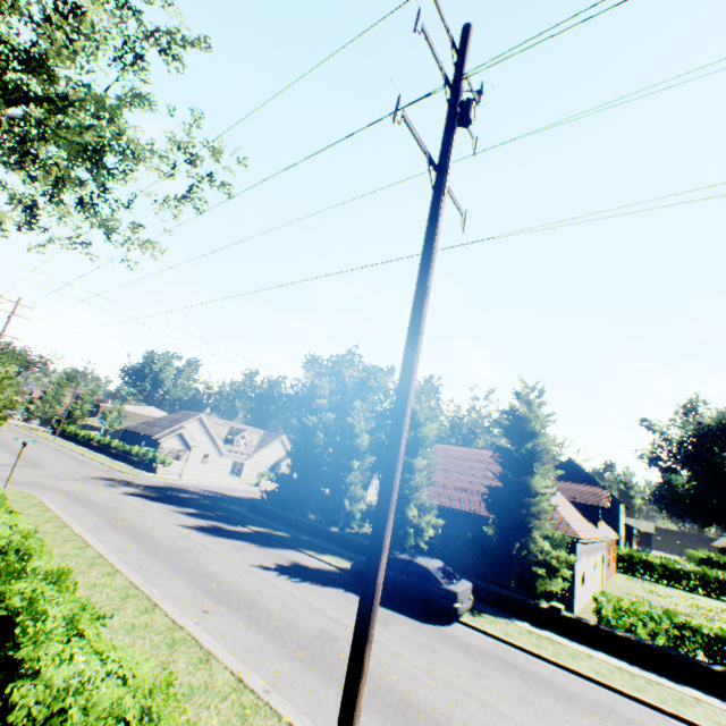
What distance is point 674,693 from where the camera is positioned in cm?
1071

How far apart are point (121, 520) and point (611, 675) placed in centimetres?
2014

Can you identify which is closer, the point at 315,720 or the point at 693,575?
the point at 315,720

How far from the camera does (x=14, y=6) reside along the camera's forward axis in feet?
38.7

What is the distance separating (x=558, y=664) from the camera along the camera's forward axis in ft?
36.8

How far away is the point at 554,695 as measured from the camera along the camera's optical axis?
9320 millimetres

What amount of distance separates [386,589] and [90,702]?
12.5m

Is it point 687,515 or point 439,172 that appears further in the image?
point 687,515

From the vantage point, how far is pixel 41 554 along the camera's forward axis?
7566mm

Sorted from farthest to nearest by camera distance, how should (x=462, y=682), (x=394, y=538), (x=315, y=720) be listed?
(x=394, y=538)
(x=462, y=682)
(x=315, y=720)

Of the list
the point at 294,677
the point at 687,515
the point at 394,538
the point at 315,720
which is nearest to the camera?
the point at 315,720

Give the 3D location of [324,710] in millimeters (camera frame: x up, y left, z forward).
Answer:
(-6671, 729, 6965)

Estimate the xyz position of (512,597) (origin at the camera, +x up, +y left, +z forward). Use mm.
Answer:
(-9932, -6325, 15391)

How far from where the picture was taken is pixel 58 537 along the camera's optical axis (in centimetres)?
1292

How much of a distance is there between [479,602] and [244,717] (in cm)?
1262

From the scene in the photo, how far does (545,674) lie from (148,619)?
1090 centimetres

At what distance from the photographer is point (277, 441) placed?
60688mm

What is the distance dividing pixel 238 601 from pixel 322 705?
4899 mm

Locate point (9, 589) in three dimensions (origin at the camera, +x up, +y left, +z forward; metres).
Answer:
(-3.31, 5.16, 5.30)

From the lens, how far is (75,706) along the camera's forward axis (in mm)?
3506

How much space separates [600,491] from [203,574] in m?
28.5

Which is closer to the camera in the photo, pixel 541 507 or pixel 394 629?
pixel 394 629

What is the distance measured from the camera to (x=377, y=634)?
35.1ft
